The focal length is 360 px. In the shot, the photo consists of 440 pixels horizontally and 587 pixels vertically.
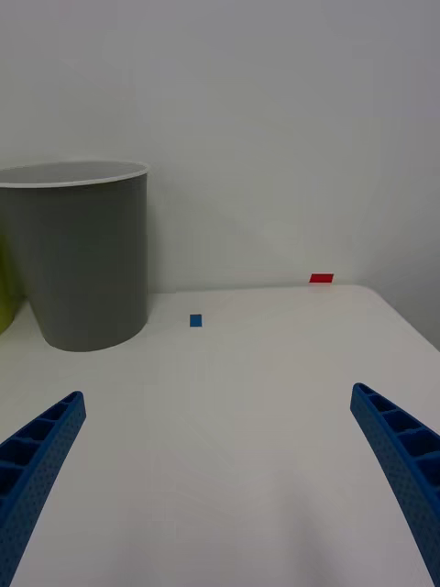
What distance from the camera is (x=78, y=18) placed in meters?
0.46

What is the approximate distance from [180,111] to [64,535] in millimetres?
524

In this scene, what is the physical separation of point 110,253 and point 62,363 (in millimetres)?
160

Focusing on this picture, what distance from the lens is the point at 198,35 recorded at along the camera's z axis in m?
0.48

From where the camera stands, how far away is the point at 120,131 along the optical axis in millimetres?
530

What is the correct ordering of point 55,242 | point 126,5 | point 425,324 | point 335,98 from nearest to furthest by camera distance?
point 55,242
point 126,5
point 335,98
point 425,324

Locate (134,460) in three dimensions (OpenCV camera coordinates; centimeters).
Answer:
(-7.7, 15.5, 33.8)

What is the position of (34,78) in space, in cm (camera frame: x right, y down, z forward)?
(-24.9, -29.9, 48.8)

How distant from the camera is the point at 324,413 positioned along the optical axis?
39.3cm

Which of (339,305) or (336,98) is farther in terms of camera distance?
(339,305)

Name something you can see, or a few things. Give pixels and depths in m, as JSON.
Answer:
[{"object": "gray bin", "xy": [82, 257], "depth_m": 0.420}]

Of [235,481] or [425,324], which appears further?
[425,324]

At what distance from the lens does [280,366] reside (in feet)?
1.53

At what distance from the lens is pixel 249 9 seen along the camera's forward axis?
0.47m

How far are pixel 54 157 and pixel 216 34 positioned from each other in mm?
290

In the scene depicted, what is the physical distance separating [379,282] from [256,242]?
265mm

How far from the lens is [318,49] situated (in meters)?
0.50

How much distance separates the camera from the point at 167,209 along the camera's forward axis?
592mm
